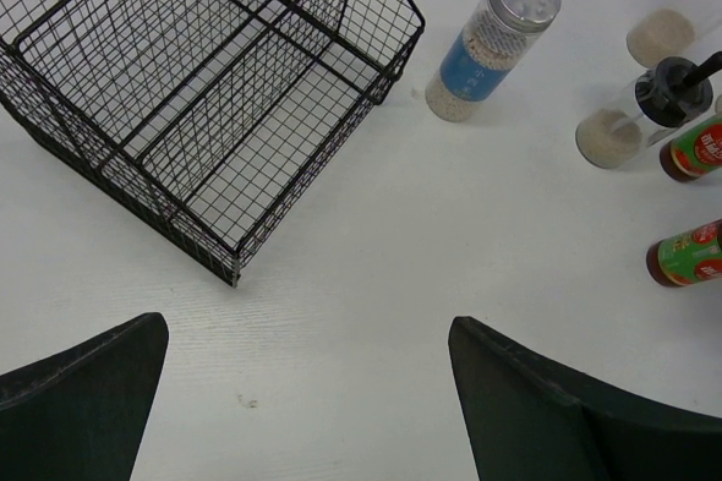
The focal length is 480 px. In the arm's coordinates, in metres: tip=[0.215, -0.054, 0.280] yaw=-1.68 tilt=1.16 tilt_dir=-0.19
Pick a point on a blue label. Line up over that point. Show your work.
Blue label: at (468, 78)
Spot straight below the gripper: (260, 372)
Gap right in the image ≈ 0.176 m
Gap up in the image ≈ 0.263 m
Image right, in the arm's axes = (cos(yaw), sin(yaw)) = (cos(-1.68), sin(-1.68)) = (-0.109, -0.994)
Image up, in the arm's axes = (-sin(yaw), cos(yaw)) = (0.994, -0.109)
Move = gap right × image right + gap up × image up = 0.176 × (-0.109, -0.994) + 0.263 × (0.994, -0.109) = (0.242, -0.204) m
New position = tip + move = (0.215, -0.054) + (0.242, -0.204) = (0.457, -0.258) m
Length of the move = √(0.242² + (-0.204)²) = 0.317 m
Lined up before the move (within 0.02 m)? 0.317 ≥ 0.02, so no
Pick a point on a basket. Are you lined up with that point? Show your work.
Basket: at (239, 118)
Spot straight below the gripper: (260, 372)
Gap right in the image ≈ -0.030 m
Gap up in the image ≈ 0.240 m
Image right, in the arm's axes = (cos(yaw), sin(yaw)) = (cos(-1.68), sin(-1.68)) = (-0.109, -0.994)
Image up, in the arm's axes = (-sin(yaw), cos(yaw)) = (0.994, -0.109)
Move = gap right × image right + gap up × image up = -0.030 × (-0.109, -0.994) + 0.240 × (0.994, -0.109) = (0.242, 0.004) m
New position = tip + move = (0.215, -0.054) + (0.242, 0.004) = (0.457, -0.050) m
Length of the move = √(0.242² + 0.004²) = 0.242 m
Lined up (within 0.02 m)? 0.242 ≥ 0.02, so no
